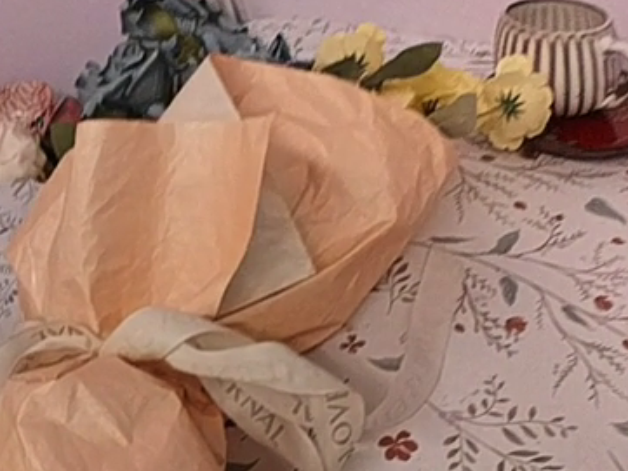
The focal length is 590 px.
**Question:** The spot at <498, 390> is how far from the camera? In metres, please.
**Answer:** 0.271 metres

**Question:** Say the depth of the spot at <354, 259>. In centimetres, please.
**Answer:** 29.1 centimetres

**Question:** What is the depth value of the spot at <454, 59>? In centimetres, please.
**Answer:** 57.5 centimetres

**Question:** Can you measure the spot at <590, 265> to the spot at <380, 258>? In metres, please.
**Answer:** 0.128 metres

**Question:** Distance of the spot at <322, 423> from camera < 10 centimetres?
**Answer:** No

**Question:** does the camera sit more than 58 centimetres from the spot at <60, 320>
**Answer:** No

